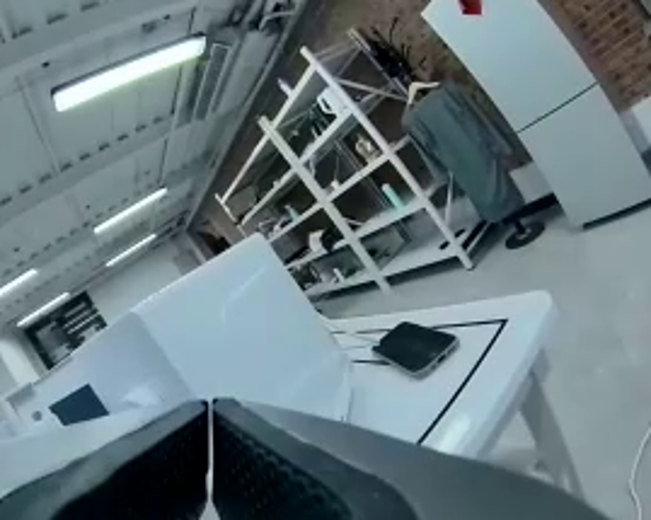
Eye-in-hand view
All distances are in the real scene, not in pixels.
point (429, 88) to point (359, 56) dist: 0.86 m
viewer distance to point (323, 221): 4.29 m
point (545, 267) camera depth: 2.04 m
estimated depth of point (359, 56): 2.86 m
